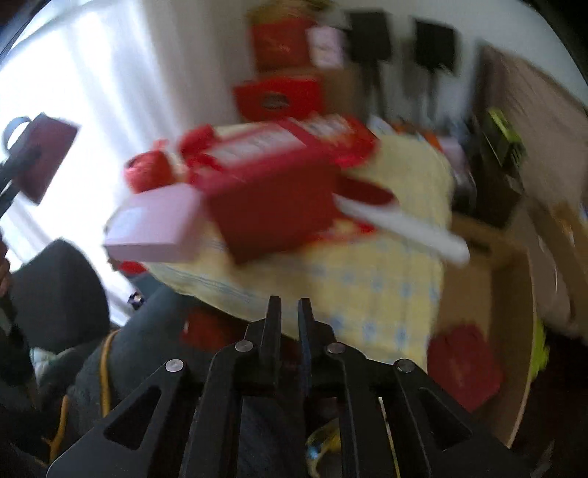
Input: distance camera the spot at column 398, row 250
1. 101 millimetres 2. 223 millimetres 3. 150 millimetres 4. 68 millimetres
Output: 2
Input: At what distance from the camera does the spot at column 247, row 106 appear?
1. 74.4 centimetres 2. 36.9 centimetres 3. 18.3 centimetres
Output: 1
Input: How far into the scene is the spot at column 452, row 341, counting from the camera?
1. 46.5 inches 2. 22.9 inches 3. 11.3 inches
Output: 3
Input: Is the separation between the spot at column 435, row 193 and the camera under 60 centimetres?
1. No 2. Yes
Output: 2
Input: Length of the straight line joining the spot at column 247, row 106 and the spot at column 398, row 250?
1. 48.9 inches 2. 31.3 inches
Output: 2
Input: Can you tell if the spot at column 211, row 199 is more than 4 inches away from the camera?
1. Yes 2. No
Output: 1
